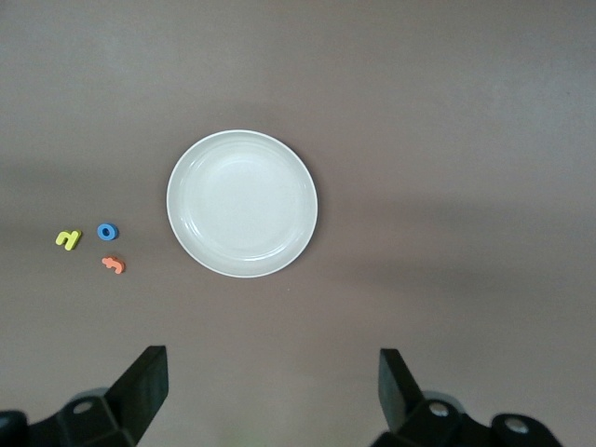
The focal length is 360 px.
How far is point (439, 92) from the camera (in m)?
0.450
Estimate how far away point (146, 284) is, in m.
0.534
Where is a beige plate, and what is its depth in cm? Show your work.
Position in the image: (242, 203)
Endpoints: (167, 204), (318, 204)
Span in pixels = 318 - 167 = 151 px
True span ≈ 19.9 cm
Depth = focal length · true span / span in pixels = 360 · 19.9 / 151 = 47.4 cm
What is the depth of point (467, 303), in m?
0.525
